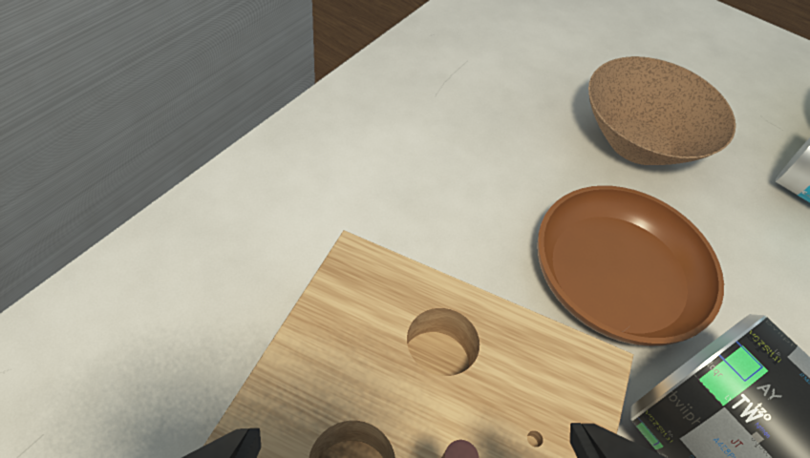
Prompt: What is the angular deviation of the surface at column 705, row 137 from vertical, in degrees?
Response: 37°

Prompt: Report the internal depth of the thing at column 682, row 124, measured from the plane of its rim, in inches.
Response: 1.3 inches

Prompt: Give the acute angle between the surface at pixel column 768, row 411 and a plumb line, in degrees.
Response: 63°

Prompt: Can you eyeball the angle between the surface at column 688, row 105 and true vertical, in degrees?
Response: 37°

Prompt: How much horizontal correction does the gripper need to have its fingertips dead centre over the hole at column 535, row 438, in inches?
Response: 2.5 inches

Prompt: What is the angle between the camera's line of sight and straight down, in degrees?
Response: 36°

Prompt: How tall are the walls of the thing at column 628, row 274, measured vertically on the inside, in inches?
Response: 0.6 inches

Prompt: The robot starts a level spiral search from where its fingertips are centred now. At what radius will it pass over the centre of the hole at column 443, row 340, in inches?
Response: 2.8 inches

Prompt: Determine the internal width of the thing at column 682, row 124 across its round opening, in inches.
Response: 3.6 inches

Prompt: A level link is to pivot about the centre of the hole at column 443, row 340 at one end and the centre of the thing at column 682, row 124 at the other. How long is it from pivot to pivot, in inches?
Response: 9.1 inches

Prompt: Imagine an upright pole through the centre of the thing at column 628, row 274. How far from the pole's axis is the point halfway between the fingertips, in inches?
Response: 7.4 inches

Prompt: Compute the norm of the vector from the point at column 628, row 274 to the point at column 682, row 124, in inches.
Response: 5.3 inches

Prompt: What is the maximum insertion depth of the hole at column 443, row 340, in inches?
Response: 1.0 inches

